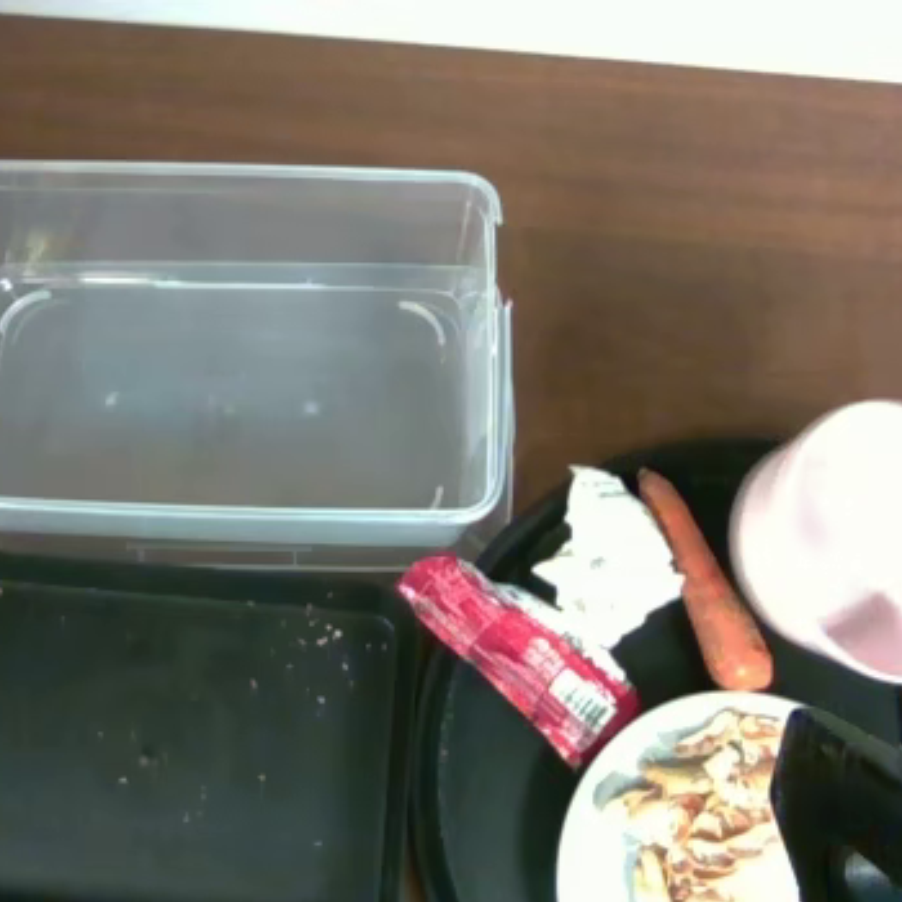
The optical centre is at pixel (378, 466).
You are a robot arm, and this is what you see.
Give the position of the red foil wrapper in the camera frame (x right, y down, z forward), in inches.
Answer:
(2.4, 3.2, 16.6)
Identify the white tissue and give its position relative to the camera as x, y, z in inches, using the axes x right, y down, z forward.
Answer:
(4.9, 2.3, 17.2)
